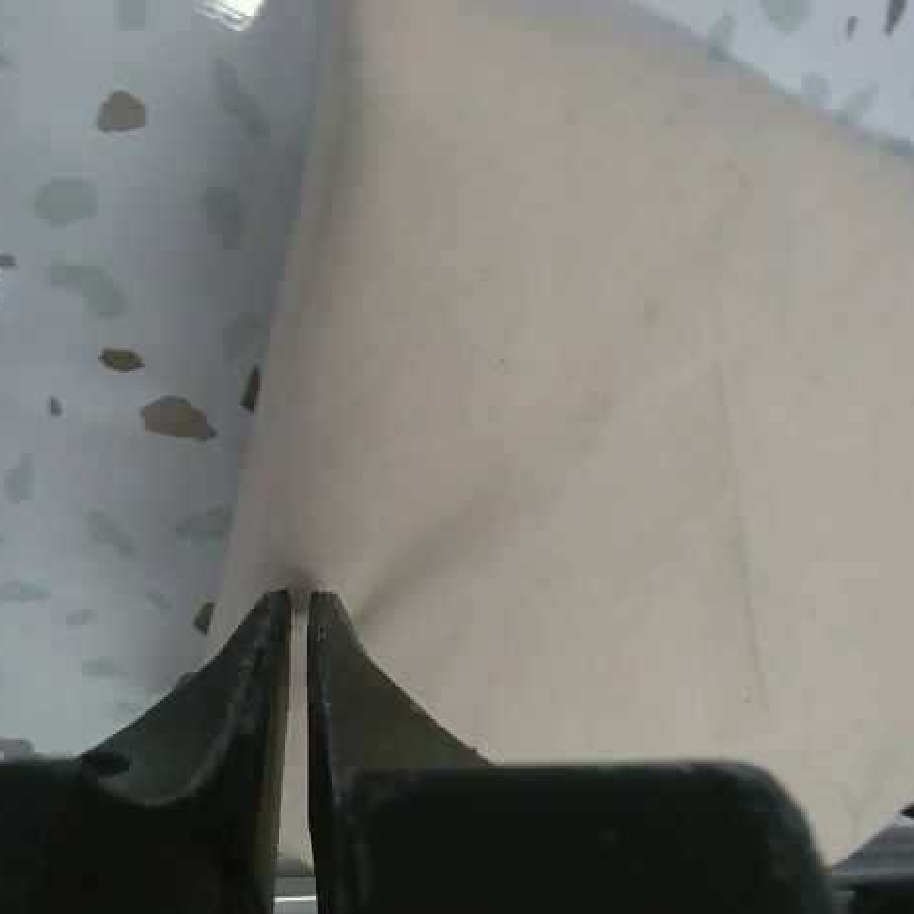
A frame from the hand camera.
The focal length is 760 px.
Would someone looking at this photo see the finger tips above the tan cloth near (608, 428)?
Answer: no
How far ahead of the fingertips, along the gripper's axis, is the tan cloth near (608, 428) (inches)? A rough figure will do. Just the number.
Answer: 3
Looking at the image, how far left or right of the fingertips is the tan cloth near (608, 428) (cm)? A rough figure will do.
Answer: right by 9
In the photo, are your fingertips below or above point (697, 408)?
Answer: below
